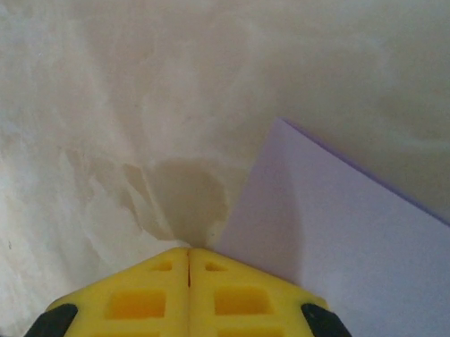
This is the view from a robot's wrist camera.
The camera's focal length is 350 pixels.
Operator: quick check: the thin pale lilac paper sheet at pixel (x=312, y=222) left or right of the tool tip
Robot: The thin pale lilac paper sheet at pixel (x=312, y=222)? right.
